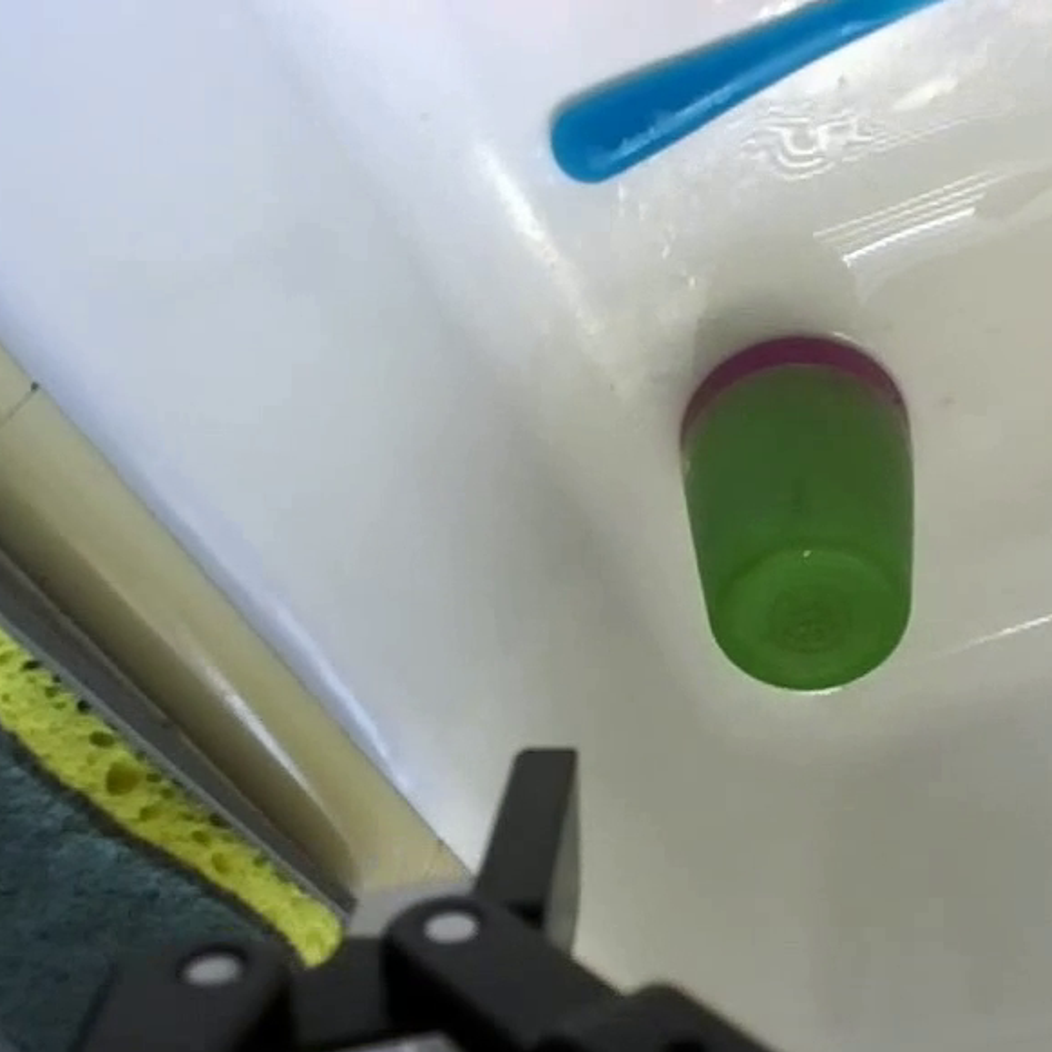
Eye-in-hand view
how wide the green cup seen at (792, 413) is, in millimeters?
66mm
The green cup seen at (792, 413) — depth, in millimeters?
391mm
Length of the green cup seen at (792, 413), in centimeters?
11.1cm
